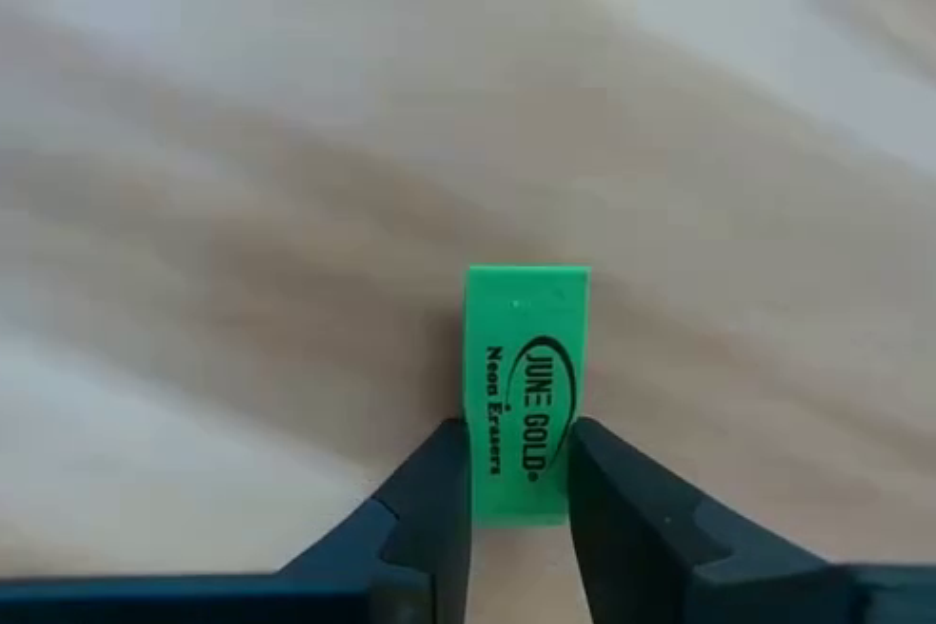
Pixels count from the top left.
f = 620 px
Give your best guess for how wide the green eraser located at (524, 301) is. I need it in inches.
0.7 in
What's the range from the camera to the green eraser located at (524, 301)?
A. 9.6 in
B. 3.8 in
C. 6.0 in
B
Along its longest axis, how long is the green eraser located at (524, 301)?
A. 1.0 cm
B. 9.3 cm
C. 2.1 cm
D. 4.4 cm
D
